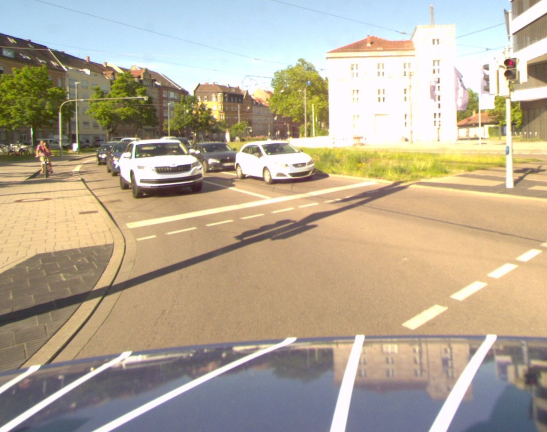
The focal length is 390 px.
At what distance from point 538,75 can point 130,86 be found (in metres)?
61.2

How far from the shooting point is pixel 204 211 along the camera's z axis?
33.0 feet

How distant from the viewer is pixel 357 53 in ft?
161

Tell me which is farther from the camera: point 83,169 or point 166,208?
point 83,169

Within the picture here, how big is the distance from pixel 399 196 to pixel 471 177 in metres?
3.71

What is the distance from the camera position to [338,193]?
35.7 feet

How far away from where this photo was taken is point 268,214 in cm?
889

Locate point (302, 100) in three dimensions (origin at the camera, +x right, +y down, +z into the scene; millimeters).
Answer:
(5871, -22328, 74524)

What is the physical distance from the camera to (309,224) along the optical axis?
7.58 m

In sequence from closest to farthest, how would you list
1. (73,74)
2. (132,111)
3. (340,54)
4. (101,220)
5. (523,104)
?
1. (101,220)
2. (523,104)
3. (340,54)
4. (132,111)
5. (73,74)

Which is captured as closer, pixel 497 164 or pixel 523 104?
pixel 497 164

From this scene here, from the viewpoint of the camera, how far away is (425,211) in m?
7.60

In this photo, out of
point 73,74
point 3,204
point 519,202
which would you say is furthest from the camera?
point 73,74

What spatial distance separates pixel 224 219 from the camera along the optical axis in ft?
29.0

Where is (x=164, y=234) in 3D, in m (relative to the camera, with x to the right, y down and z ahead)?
(-1.89, 0.29, 8.01)

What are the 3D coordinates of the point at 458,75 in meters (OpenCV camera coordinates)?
(14.99, -11.12, 27.96)

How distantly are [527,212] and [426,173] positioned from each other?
6.69 meters

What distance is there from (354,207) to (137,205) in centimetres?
615

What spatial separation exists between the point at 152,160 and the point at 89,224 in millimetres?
3437

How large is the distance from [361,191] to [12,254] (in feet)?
24.1

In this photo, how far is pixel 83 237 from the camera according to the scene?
8192 millimetres

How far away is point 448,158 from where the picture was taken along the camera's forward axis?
16965mm

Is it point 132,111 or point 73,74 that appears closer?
point 132,111
